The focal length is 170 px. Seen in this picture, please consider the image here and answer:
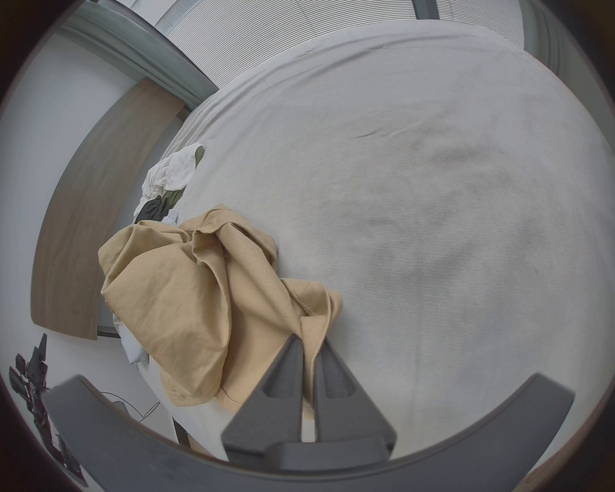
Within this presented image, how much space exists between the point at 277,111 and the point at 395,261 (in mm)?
306

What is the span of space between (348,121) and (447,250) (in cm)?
17.3

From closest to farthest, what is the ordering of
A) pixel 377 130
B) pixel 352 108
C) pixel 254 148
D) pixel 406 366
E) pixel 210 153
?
pixel 406 366
pixel 377 130
pixel 352 108
pixel 254 148
pixel 210 153

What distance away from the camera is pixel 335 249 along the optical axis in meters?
0.13

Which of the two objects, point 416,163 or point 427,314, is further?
point 416,163

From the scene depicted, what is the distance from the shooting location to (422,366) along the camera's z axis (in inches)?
3.22

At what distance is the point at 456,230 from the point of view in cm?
9.4

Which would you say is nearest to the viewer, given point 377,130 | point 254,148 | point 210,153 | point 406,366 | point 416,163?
point 406,366

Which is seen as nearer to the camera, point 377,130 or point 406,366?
point 406,366

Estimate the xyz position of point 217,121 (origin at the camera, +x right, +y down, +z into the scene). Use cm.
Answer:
(-26.4, -37.1, 38.4)

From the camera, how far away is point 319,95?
8.22 inches

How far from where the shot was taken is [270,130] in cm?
23.1

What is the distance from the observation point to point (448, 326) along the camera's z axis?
0.08m

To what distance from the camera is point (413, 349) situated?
0.290ft

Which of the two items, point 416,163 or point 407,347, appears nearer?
point 407,347

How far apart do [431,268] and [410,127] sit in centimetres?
14.1

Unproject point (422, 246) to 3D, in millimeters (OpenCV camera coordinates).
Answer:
(83, 0, 104)

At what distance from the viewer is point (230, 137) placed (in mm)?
295

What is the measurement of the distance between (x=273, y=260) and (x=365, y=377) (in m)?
0.12

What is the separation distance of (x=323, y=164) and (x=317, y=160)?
1.1 centimetres

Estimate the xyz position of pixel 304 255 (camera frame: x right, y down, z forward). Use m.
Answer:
(-0.002, 0.008, 0.145)

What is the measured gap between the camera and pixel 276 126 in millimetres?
227

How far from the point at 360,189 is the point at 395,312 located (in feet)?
0.34
